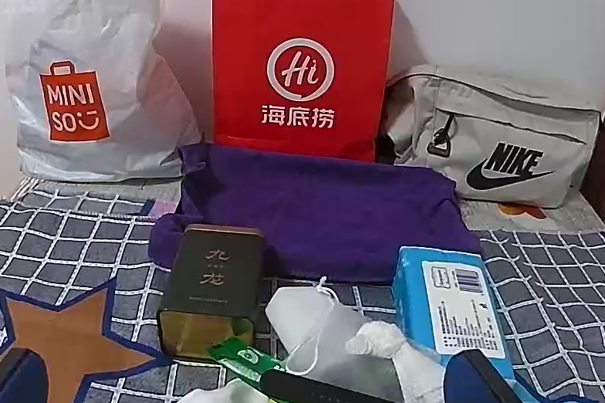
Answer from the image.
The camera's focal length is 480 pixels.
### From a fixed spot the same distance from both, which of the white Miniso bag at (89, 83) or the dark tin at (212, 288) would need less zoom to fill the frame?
The white Miniso bag.

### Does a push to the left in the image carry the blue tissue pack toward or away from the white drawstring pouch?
Toward.

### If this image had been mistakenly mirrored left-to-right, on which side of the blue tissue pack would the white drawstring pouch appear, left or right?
Right.

